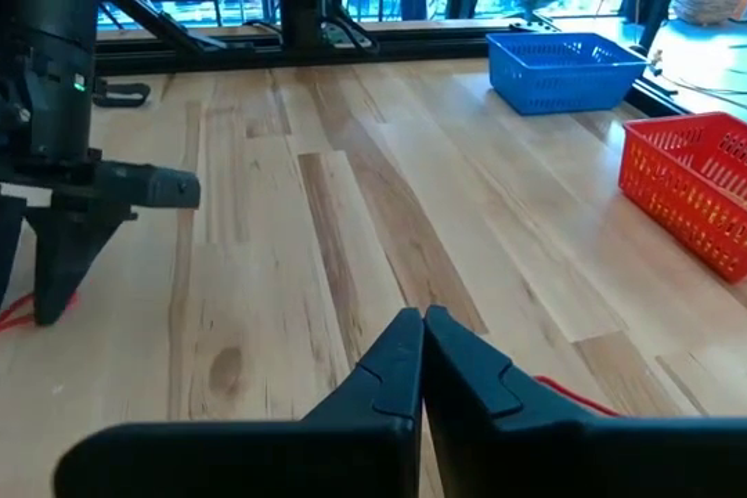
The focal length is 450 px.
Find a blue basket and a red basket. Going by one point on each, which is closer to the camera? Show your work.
Blue basket: at (558, 71), depth ≈ 46.6 cm
Red basket: at (714, 195), depth ≈ 30.6 cm
Depths: 30.6 < 46.6
Answer: red basket
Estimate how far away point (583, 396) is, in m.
0.243
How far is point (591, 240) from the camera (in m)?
0.343
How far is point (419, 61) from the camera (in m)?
0.616
